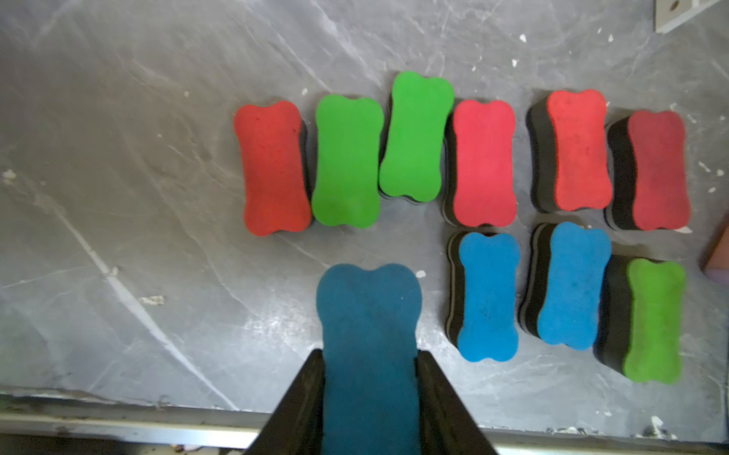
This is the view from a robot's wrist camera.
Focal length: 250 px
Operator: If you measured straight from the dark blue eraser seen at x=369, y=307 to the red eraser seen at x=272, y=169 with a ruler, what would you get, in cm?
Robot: Around 9.5 cm
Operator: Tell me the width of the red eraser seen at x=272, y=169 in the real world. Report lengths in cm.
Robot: Around 3.3 cm
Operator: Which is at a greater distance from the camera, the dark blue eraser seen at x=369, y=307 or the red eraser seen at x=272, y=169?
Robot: The red eraser
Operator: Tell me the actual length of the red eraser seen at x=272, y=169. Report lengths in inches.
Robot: Around 2.6 in
